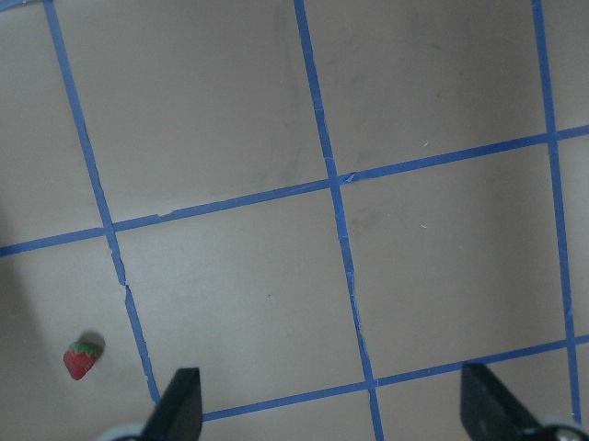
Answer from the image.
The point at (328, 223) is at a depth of 44.7 cm.
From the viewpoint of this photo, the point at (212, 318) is 46.0 cm away.
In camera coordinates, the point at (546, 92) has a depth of 43.1 cm.
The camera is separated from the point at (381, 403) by 48.2 cm.
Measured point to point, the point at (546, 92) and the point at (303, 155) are 25.5 cm apart.
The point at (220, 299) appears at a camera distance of 45.7 cm.
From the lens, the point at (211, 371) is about 46.9 cm away.
